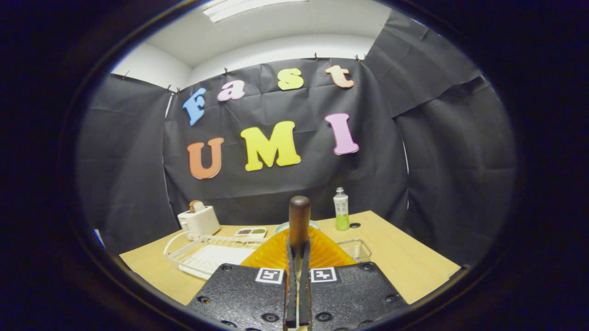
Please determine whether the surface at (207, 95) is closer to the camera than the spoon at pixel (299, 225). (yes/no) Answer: No
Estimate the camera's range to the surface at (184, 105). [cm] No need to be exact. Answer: 91 centimeters
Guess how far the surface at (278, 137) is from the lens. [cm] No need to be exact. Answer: 92 centimeters
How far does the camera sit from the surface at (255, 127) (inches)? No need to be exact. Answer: 36 inches
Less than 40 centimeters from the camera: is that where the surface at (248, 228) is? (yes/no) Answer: No
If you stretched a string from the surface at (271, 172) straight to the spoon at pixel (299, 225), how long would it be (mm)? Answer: 839 millimeters
